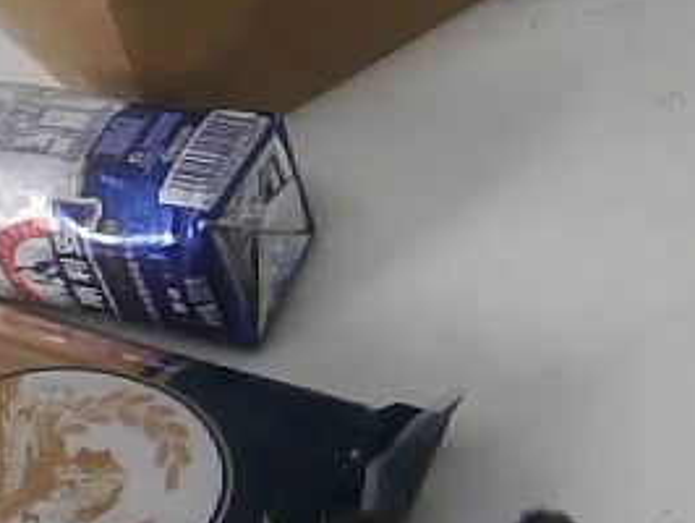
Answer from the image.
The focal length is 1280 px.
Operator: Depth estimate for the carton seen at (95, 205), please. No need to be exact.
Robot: The camera is 0.30m from the carton seen at (95, 205).
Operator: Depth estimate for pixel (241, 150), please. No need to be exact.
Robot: The camera is 0.30m from pixel (241, 150).
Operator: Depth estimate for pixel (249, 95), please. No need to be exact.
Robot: The camera is 0.38m from pixel (249, 95).
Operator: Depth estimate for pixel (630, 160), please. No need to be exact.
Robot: The camera is 0.35m from pixel (630, 160).
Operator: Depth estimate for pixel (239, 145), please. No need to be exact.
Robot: The camera is 0.30m from pixel (239, 145).
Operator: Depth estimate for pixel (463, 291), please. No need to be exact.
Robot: The camera is 0.32m from pixel (463, 291).
